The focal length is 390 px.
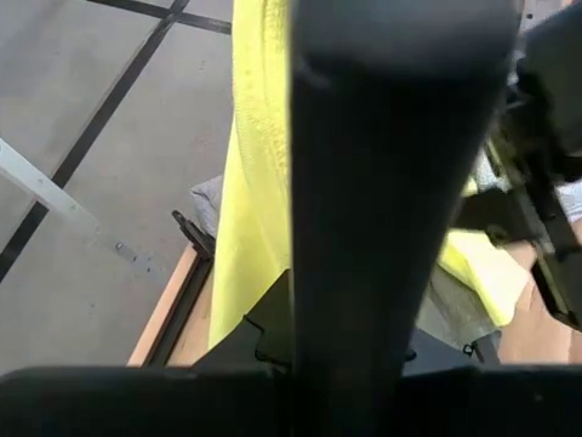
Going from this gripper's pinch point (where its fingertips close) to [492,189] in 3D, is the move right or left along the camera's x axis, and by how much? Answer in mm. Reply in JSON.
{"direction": "right", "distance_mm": 97}

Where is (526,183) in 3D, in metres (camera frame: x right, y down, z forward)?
(0.115, -0.017, 0.195)

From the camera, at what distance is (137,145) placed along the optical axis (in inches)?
61.37

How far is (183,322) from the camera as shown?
0.450 metres

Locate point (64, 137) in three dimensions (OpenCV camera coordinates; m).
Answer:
(-0.939, -0.335, 1.589)

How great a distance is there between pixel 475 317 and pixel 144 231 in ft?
3.951

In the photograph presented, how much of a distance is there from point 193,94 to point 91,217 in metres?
1.184

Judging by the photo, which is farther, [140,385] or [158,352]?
[158,352]

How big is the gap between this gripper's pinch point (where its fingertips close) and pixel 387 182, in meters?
0.072

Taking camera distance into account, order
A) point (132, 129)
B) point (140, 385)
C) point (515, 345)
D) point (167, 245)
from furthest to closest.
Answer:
point (132, 129)
point (167, 245)
point (515, 345)
point (140, 385)

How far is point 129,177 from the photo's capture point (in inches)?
58.86

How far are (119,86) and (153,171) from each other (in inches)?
19.46

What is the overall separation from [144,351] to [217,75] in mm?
1490

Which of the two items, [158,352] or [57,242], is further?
[57,242]

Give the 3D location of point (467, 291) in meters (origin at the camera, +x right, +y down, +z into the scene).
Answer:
(0.202, 0.084, 0.455)

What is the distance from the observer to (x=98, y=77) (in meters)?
1.725

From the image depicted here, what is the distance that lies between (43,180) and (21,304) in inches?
41.46

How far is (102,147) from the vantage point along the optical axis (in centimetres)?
156.2

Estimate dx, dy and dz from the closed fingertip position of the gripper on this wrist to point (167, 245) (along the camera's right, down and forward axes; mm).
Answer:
(-441, 76, 1261)

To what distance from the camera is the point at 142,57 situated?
1766 millimetres

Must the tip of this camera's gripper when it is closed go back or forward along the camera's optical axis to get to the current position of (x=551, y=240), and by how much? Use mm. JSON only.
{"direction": "forward", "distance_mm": 76}

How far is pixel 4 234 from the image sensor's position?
140.3cm

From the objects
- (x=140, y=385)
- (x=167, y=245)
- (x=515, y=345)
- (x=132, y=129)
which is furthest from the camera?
(x=132, y=129)

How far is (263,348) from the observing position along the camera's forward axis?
63 mm

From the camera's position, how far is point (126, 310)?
1.271 meters

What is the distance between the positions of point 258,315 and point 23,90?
2110 millimetres

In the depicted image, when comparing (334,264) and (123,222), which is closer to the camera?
(334,264)
